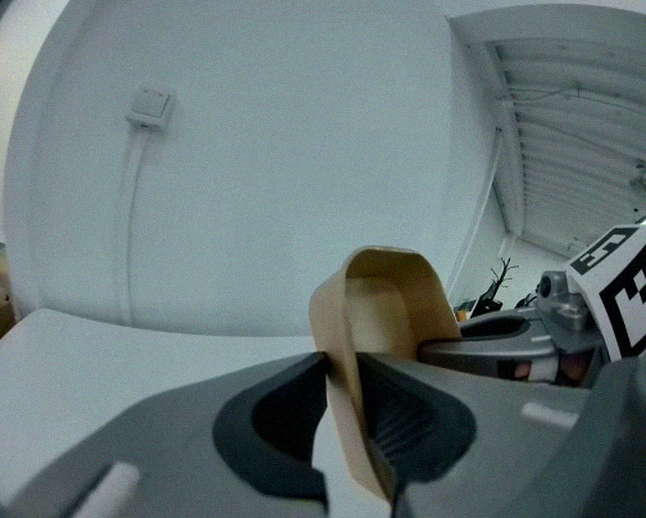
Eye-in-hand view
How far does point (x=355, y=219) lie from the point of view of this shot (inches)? From the viewpoint of this photo, point (x=355, y=219) is 25.6 inches away.
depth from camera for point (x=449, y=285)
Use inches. The camera depth at point (x=449, y=285) is 56.5 inches.
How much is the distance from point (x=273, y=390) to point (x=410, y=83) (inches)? A straight line from point (x=273, y=390) to point (x=410, y=83) would be 36.4 inches long.
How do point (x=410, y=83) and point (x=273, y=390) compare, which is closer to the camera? In this photo, of point (x=410, y=83) and point (x=273, y=390), the one closer to the camera is point (x=273, y=390).
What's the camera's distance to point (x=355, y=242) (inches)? From where the picture was taken, point (x=355, y=242) is about 27.2 inches away.
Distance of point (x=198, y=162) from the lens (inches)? In this image, the depth of point (x=198, y=162) is roughly 14.2 inches.
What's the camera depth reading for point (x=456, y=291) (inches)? Relative to the camera, point (x=456, y=291) sits at a depth of 86.5 inches.
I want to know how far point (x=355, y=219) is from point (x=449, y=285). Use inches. The real-world distance between point (x=355, y=219) and point (x=449, y=285) is approximately 50.7 inches.
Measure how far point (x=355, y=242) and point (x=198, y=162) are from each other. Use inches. The 3D distance between point (x=355, y=242) and point (x=198, y=162) comes to 21.1 inches.
